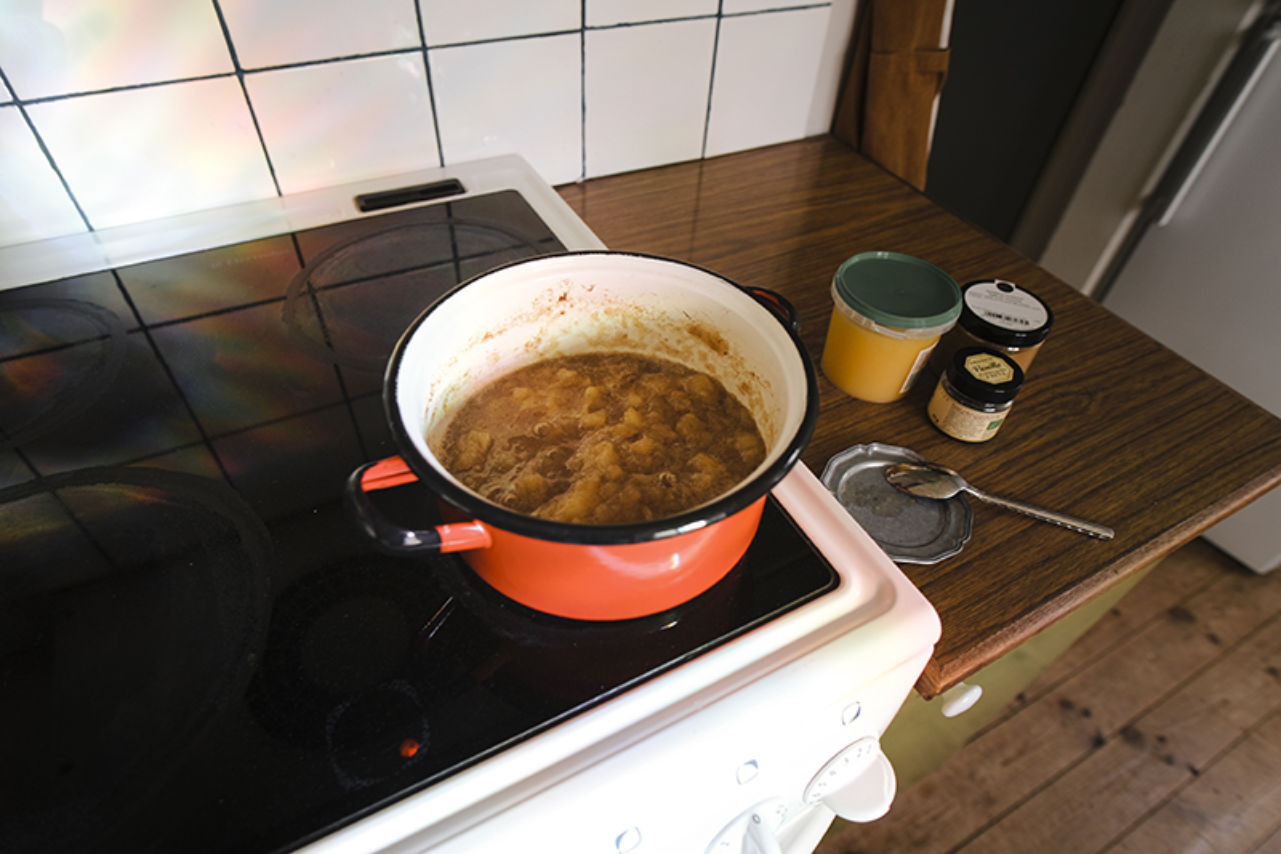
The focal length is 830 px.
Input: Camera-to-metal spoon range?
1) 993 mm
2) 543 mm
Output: 2) 543 mm
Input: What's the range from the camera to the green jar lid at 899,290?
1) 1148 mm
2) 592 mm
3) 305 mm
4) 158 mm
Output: 2) 592 mm
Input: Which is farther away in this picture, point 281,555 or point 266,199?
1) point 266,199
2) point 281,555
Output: 1) point 266,199
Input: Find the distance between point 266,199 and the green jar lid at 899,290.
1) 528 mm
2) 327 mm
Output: 1) 528 mm
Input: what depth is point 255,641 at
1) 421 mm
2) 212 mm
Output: 1) 421 mm
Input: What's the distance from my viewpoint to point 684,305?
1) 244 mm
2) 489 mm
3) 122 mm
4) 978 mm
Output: 2) 489 mm
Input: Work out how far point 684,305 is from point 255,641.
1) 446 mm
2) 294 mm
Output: 2) 294 mm
